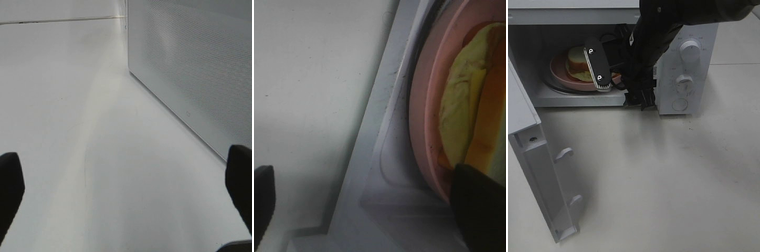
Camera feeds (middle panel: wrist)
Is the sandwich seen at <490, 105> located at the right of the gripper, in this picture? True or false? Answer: True
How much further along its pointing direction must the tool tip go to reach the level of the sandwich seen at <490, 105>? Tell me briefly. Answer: Something like 0.104 meters.
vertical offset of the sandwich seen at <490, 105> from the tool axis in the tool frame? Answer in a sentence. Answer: I'd say 0.003 meters up.
